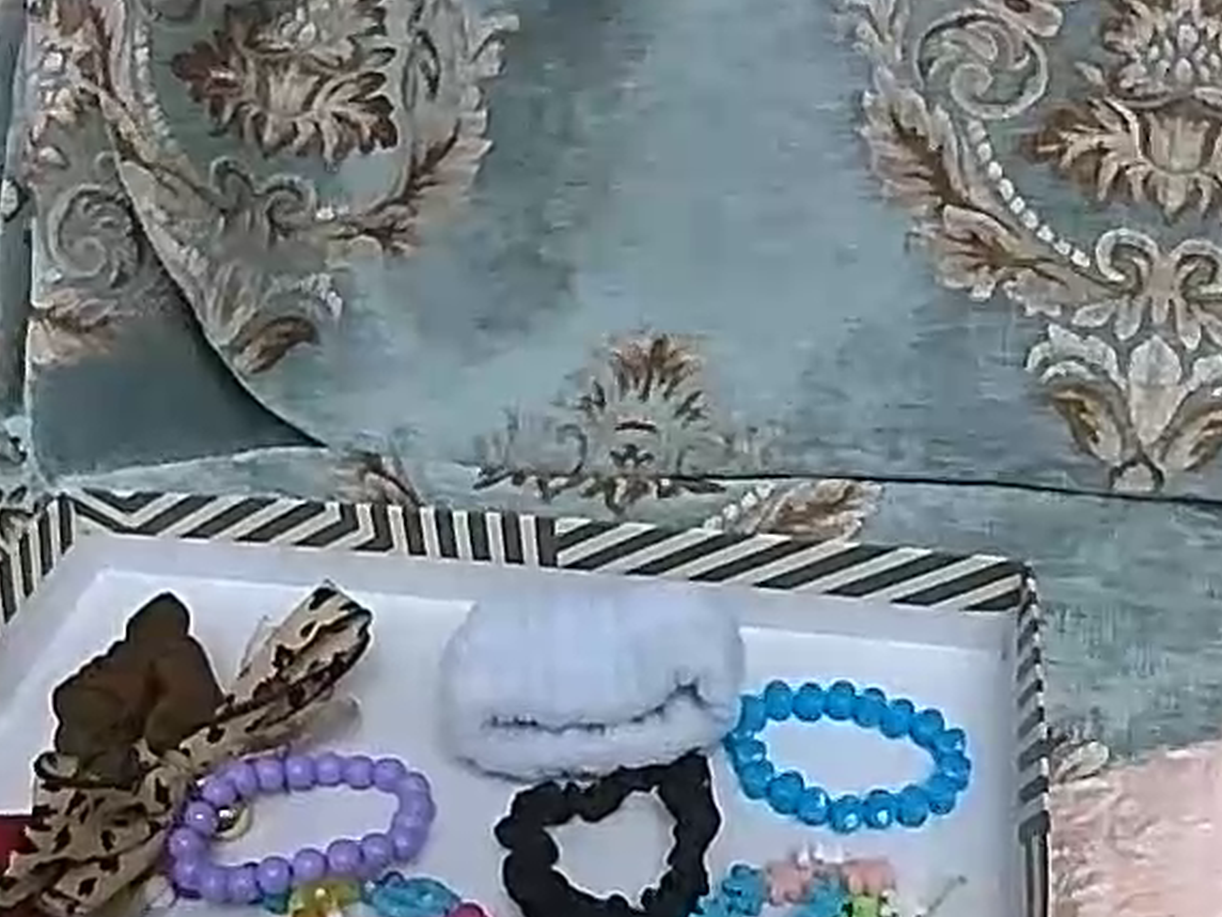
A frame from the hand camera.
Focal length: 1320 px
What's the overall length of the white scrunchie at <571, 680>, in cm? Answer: 8.2 centimeters.
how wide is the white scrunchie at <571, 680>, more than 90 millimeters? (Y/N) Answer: N.
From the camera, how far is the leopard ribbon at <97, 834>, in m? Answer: 0.325 meters.
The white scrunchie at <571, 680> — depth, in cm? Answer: 35.6 centimeters.
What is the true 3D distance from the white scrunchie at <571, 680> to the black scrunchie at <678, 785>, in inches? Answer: 1.6 inches.
